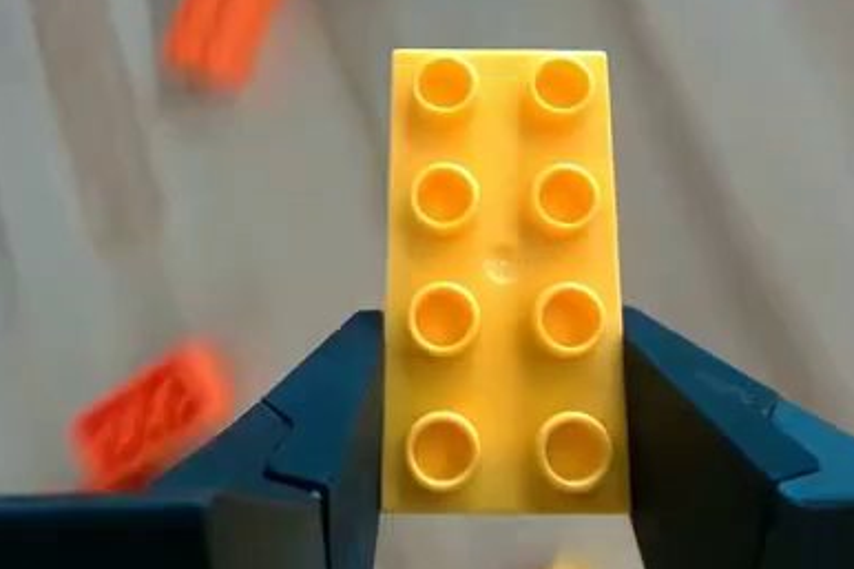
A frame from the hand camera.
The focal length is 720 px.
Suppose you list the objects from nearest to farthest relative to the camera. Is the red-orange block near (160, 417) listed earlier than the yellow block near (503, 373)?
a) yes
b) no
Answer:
b
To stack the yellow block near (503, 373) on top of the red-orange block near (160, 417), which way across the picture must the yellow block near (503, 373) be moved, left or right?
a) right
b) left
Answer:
b
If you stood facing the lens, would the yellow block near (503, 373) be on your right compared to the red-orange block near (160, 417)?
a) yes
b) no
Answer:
b
